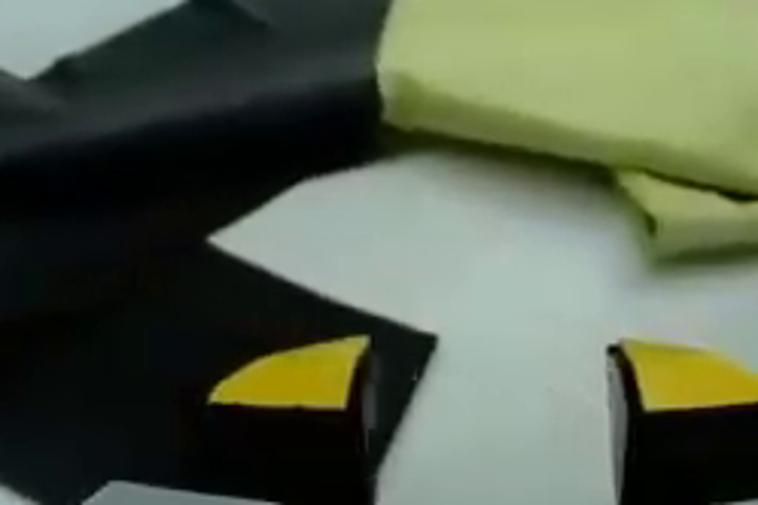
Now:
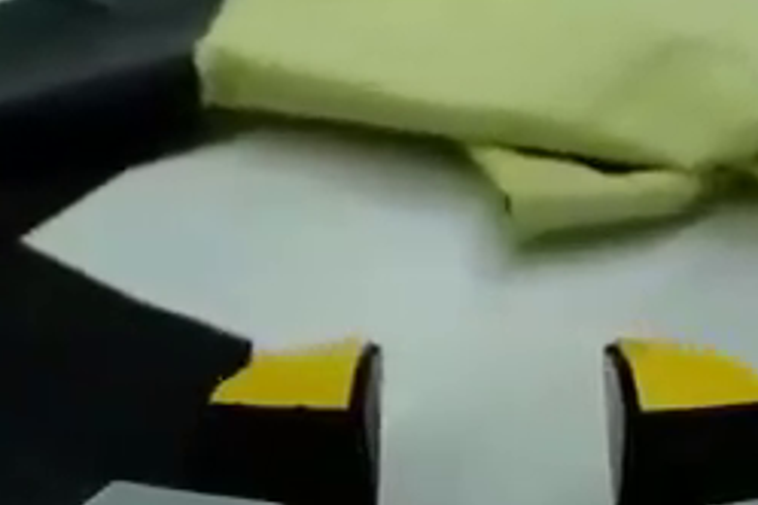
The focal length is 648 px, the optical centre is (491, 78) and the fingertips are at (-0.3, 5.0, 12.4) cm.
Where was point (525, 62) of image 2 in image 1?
[654, 97]
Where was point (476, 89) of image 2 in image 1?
[620, 121]
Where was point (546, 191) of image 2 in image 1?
[686, 215]
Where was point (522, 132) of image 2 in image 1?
[664, 162]
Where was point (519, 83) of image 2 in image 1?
[654, 117]
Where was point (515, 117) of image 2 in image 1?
[658, 148]
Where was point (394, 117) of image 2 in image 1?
[552, 143]
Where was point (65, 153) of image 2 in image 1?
[242, 163]
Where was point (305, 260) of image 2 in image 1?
[475, 269]
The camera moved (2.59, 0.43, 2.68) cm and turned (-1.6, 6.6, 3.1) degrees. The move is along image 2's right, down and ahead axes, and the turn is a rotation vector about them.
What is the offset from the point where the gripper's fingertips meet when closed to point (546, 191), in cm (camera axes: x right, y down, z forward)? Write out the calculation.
In image 1: (686, 215)
Lens distortion: too large to triangulate
Depth by eye ≈ 18.2 cm
Right of the camera = (x - centre x) · depth / focal length = (546 - 491) · 18.2 / 648 = 1.5 cm
Down from the camera = (y - centre y) · depth / focal length = (191 - 78) · 18.2 / 648 = 3.2 cm
Offset = (right, down, depth) - fingertips = (1.5, 3.2, 18.2) - (-0.3, 5.0, 12.4) = (1.8, -1.8, 5.8) cm
Would closing now pinch that exact spot? no
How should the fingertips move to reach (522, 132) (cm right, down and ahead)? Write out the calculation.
In image 1: (664, 162)
Lens distortion: too large to triangulate
Depth by eye ≈ 19.9 cm
Right of the camera = (x - centre x) · depth / focal length = (522 - 491) · 19.9 / 648 = 1.0 cm
Down from the camera = (y - centre y) · depth / focal length = (132 - 78) · 19.9 / 648 = 1.7 cm
Offset = (right, down, depth) - fingertips = (1.0, 1.7, 19.9) - (-0.3, 5.0, 12.4) = (1.3, -3.3, 7.5) cm
Would closing now pinch that exact spot? no
